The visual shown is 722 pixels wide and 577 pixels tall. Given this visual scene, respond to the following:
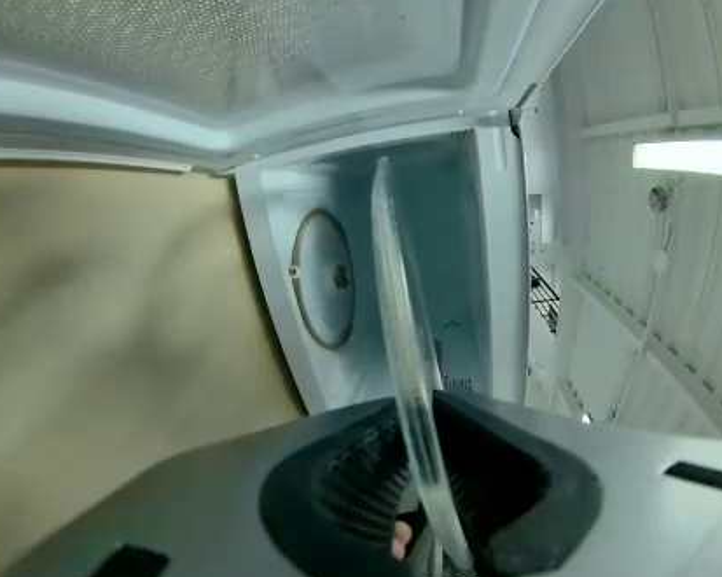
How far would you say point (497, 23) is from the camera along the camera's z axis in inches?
2.39

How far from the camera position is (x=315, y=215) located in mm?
300

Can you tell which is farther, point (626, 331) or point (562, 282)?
point (562, 282)

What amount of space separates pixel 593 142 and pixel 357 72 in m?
3.608

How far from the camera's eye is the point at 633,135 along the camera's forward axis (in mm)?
1346

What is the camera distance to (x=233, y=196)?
24.3 centimetres

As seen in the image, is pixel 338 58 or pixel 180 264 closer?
pixel 338 58

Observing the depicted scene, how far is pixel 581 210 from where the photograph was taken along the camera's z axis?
98.91 inches

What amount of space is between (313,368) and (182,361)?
4.96 inches

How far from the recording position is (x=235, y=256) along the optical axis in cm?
24.6

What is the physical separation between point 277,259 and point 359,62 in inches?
6.94

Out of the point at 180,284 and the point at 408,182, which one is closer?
the point at 180,284

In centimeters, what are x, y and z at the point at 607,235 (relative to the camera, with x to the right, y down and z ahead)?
(278.0, -57.5, 214.9)

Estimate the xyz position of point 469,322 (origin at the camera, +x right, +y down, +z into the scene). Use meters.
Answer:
(0.187, 0.063, 0.436)

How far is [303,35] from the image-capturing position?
0.248 ft

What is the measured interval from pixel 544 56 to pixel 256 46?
4.78 inches

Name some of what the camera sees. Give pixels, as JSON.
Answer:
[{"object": "plate", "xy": [401, 341]}]

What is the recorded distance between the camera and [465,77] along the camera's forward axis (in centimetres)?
10.3
